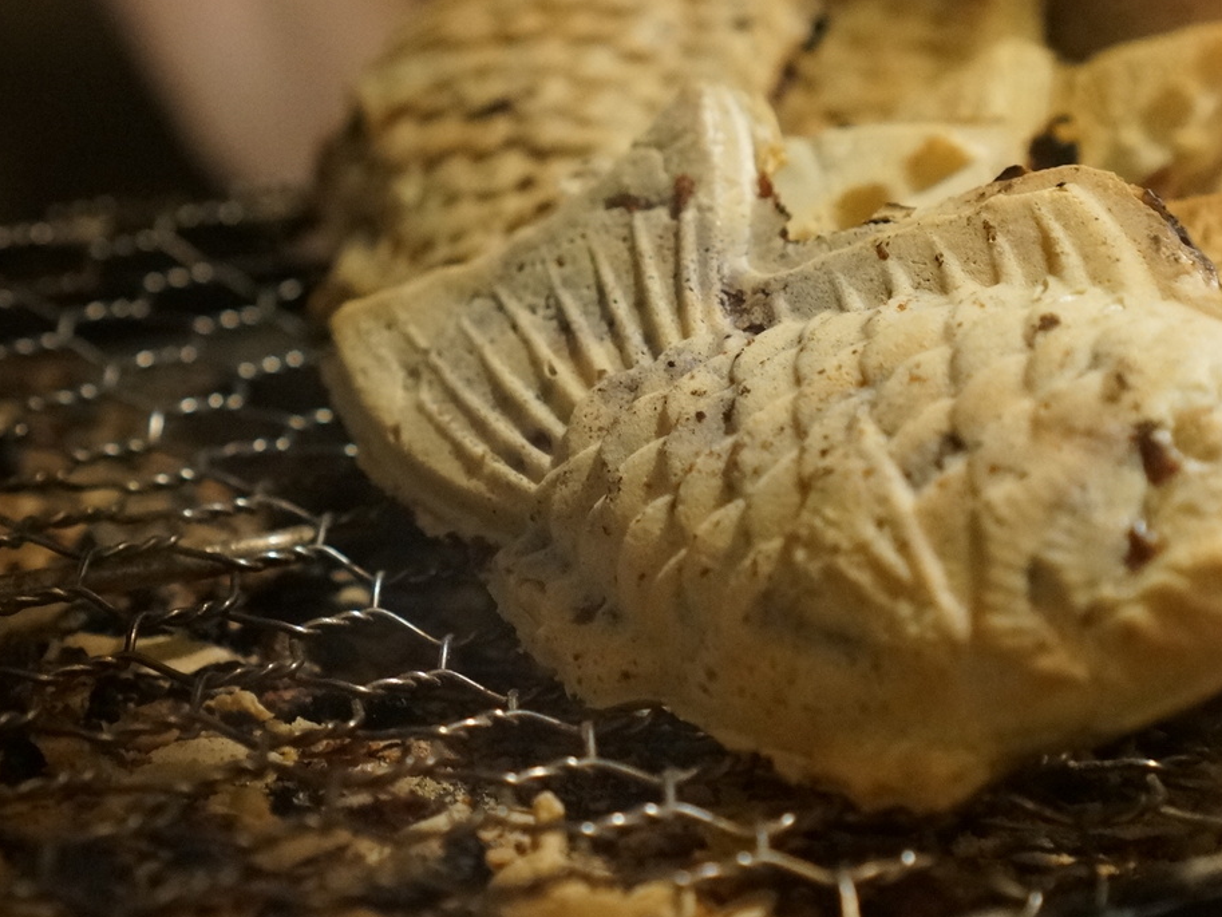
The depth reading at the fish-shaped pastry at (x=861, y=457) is 24.0 cm.
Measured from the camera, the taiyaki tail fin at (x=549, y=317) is 30.7 cm away.
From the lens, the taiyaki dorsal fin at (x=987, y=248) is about 26.8 cm away.
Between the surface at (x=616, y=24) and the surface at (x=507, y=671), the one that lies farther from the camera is the surface at (x=616, y=24).
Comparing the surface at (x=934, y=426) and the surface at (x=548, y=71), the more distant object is the surface at (x=548, y=71).
